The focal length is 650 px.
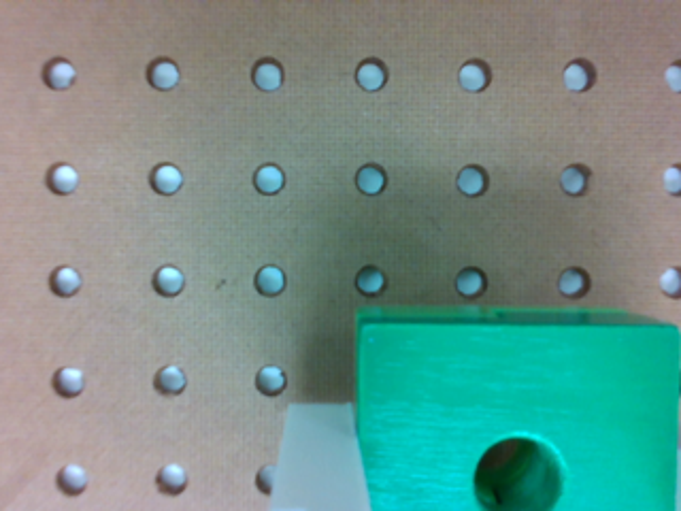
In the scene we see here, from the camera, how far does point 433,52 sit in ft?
0.522

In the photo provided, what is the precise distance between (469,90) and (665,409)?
8.5cm

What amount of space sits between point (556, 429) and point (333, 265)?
6.5 centimetres

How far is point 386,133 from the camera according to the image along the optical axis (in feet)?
0.526

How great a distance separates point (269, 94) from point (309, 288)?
0.049 m

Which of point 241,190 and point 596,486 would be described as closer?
point 596,486

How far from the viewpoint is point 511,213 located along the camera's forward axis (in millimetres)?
162

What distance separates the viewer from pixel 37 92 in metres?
0.160

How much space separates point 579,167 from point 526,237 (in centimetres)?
2.2

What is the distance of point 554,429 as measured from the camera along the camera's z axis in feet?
0.407

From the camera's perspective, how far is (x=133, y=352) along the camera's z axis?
16.4 cm

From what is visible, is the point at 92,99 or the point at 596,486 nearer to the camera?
the point at 596,486

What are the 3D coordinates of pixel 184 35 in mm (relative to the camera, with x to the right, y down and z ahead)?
(-38, -53, 159)

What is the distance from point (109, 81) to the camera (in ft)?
0.523

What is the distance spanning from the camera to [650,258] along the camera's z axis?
0.163 m

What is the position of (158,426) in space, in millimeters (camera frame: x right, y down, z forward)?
(-46, 44, 165)

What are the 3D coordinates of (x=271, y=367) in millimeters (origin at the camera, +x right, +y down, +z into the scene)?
(-18, 29, 165)

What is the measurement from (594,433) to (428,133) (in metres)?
0.078

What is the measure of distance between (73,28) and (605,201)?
136mm

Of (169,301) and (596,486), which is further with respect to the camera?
(169,301)

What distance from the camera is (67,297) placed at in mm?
163
